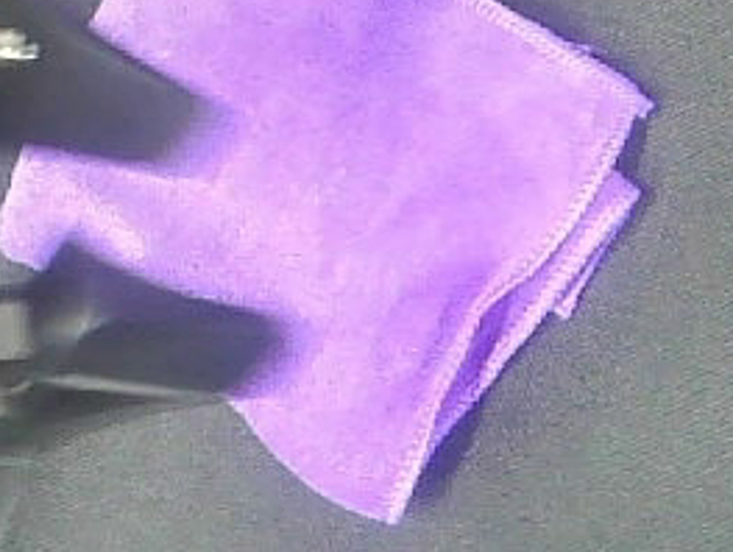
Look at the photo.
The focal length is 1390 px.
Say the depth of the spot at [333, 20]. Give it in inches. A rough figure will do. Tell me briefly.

17 in or so.

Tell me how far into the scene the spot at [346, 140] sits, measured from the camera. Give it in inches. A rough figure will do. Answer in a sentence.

It's 17 in away.

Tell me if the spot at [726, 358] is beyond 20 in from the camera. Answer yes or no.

no

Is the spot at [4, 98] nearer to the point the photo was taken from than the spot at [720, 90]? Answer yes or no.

yes

